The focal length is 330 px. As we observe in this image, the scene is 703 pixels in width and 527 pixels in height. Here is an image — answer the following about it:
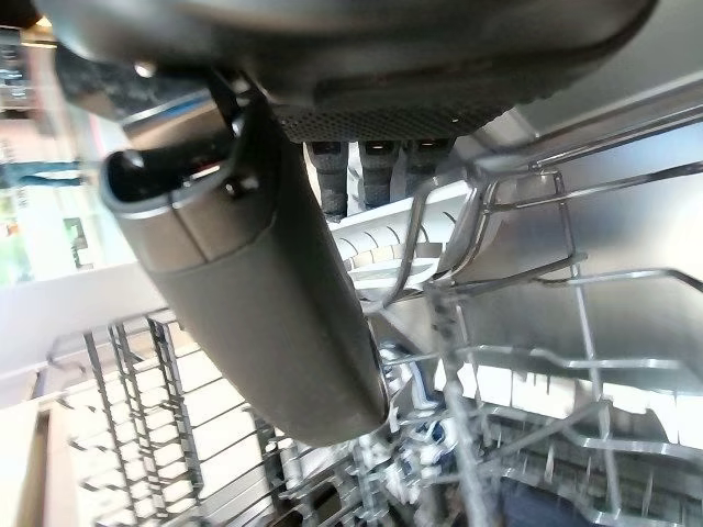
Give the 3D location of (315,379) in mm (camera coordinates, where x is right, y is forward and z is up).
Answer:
(-9, 83, -26)

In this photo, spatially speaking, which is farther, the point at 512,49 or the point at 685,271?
the point at 685,271

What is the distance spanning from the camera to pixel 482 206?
0.185 metres

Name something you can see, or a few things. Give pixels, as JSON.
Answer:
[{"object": "wire", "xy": [517, 275]}]

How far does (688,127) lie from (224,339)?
0.210 meters

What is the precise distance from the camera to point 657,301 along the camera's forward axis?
0.183m

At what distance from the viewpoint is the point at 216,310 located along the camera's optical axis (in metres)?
0.064

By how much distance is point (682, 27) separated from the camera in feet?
0.419

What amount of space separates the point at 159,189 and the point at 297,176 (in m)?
0.024

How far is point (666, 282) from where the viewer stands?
0.177 meters

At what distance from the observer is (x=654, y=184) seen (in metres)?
0.163

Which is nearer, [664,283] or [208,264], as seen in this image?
[208,264]

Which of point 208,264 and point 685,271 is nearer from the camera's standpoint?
point 208,264

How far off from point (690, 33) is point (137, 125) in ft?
0.652

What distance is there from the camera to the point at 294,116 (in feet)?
0.209

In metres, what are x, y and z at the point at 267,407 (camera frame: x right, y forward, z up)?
(-0.022, 0.088, -0.035)

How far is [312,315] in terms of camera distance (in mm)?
72

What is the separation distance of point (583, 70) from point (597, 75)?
132 millimetres
